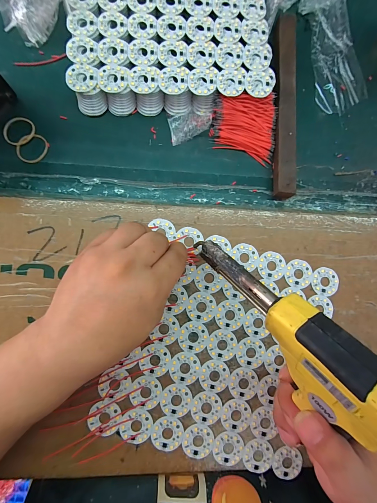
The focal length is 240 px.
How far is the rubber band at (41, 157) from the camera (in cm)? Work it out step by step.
Edge pixels: (15, 148), (49, 148)
Actual size ≈ 3.5 cm
Size in the image = 49 − 15 = 34 px
Distance = focal length × actual size / size in the image = 240 × 3.5 / 34 = 24.7 cm
